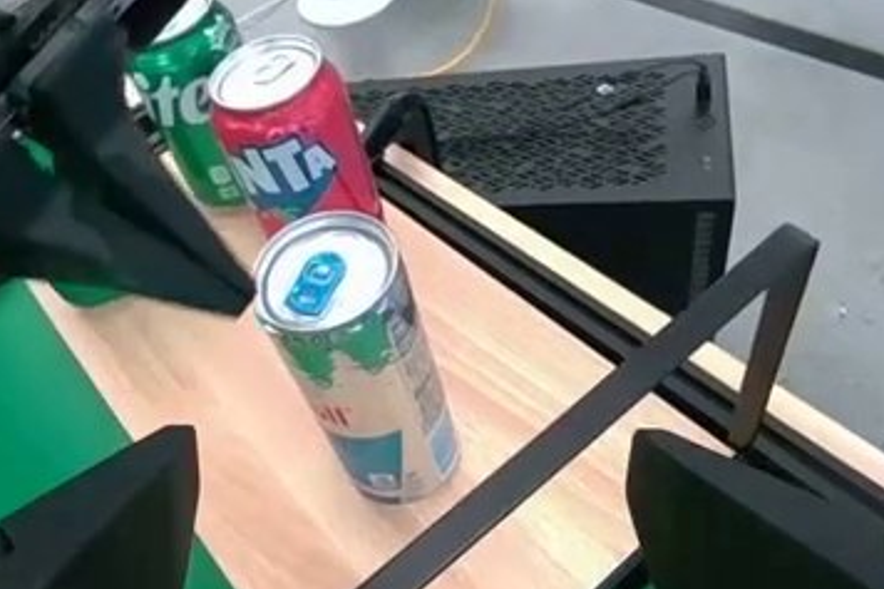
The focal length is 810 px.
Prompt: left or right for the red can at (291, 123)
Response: Left

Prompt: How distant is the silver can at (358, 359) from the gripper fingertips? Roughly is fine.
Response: 16 centimetres

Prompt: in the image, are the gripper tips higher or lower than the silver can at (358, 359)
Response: Lower

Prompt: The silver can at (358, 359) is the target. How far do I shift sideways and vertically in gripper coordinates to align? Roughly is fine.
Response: Left 1 centimetre, down 5 centimetres

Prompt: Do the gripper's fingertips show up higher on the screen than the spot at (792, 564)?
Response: Yes

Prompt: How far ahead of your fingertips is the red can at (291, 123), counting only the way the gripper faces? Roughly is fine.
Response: 27 centimetres

